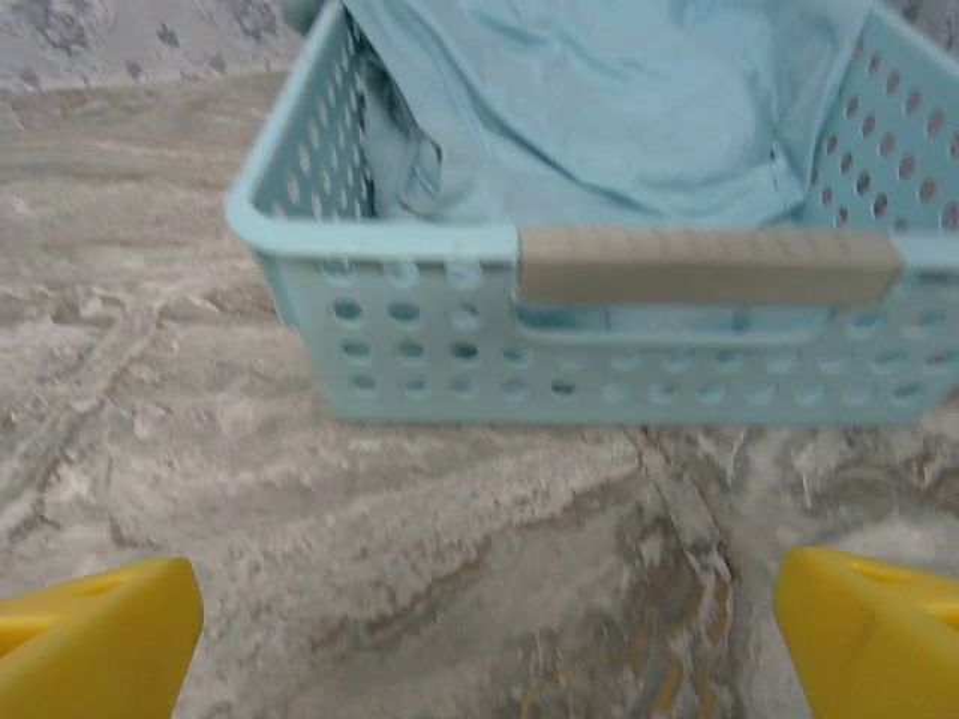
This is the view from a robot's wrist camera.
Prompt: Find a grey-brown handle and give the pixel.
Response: (706, 268)

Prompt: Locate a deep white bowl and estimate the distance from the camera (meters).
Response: Not found.

